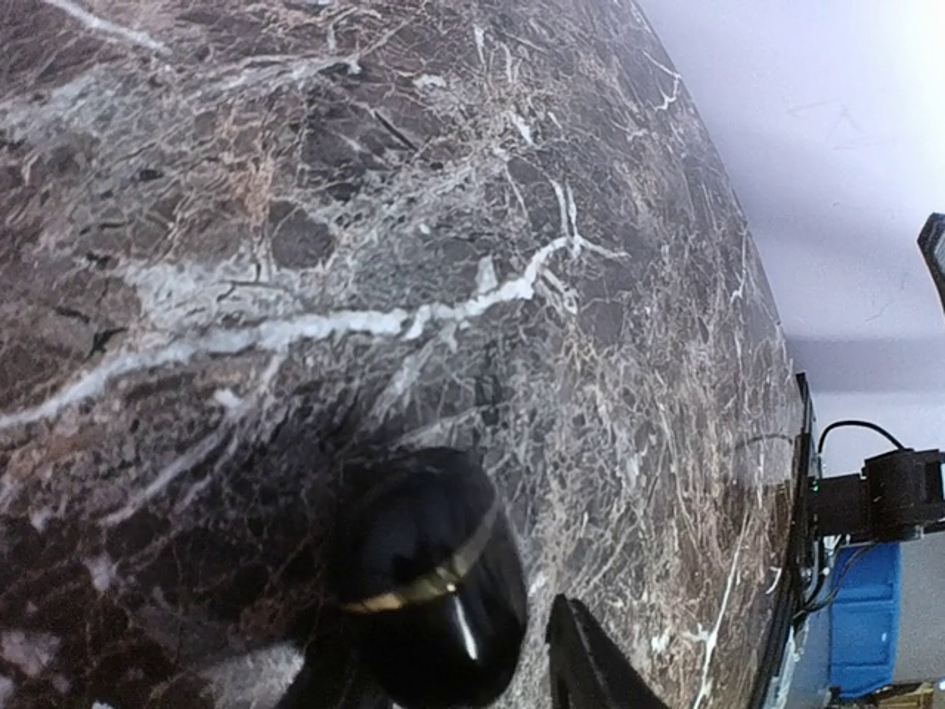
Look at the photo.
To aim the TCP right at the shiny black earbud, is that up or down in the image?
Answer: Up.
